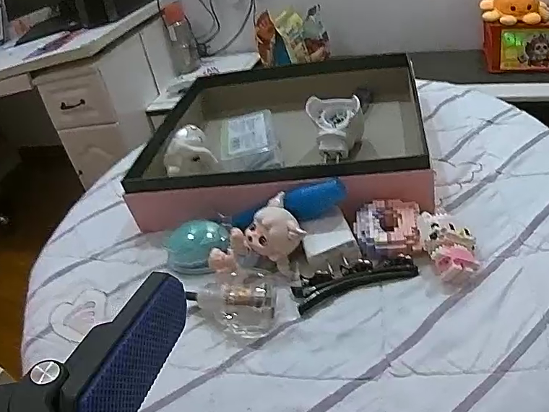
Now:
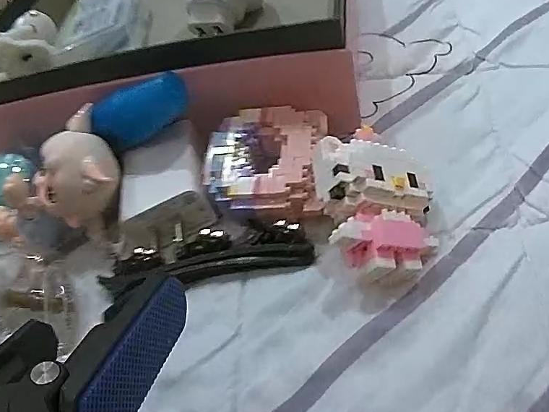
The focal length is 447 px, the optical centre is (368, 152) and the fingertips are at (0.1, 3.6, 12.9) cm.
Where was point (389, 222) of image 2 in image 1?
[458, 249]
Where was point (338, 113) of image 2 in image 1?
[423, 203]
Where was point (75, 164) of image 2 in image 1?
[283, 224]
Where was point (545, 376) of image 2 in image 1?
[537, 316]
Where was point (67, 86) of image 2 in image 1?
[252, 182]
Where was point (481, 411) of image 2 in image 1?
[507, 331]
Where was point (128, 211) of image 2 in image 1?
[312, 251]
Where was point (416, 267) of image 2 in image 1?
[470, 271]
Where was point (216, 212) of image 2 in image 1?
[362, 252]
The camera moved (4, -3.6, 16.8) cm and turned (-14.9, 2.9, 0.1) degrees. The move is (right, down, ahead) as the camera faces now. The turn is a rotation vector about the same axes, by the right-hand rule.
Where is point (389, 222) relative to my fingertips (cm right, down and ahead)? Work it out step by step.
Match in image 1: (458, 249)
Lens distortion: small
Without the rotation = (458, 249) rotated by (14.9, -2.9, -0.1) degrees = (433, 131)
Shift in y = 131 - 222 = -91 px
Pixels from centre = 131 - 152 = -21 px
Depth = (focal length * move down - pixels from centre * move ahead) / shift = (447 * (-3.6) - (-21) * 16.8) / (-91) = (-1609.2 - (-352.8)) / (-91) = -1256.4 / (-91) = 13.8 cm
Right of the camera = (x - centre x) * depth / focal length = (389 - 368) * 13.8 / 447 = 0.6 cm
Down from the camera = (y - centre y) * depth / focal length = (222 - 152) * 13.8 / 447 = 2.2 cm
From the fingertips = (right, down, depth) - fingertips = (0.6, 2.2, 13.8) - (0.1, 3.6, 12.9) = (0.5, -1.4, 0.9) cm
Between the fingers? maybe
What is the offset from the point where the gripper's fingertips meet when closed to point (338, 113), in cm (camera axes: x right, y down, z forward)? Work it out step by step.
Match in image 1: (423, 203)
Lens distortion: small
Without the rotation = (423, 203) rotated by (14.9, -2.9, -0.1) degrees = (400, 86)
Shift in x = 400 - 338 = 62 px
Pixels from centre = 400 - 368 = 32 px
Depth = (focal length * move right - pixels from centre * move ahead) / shift = (447 * 4 - 32 * 16.8) / 62 = (1788 - 537.6) / 62 = 1250.4 / 62 = 20.2 cm
Right of the camera = (x - centre x) * depth / focal length = (338 - 368) * 20.2 / 447 = -1.4 cm
Down from the camera = (y - centre y) * depth / focal length = (113 - 152) * 20.2 / 447 = -1.8 cm
From the fingertips = (right, down, depth) - fingertips = (-1.4, -1.8, 20.2) - (0.1, 3.6, 12.9) = (-1.5, -5.4, 7.3) cm
Between the fingers? no
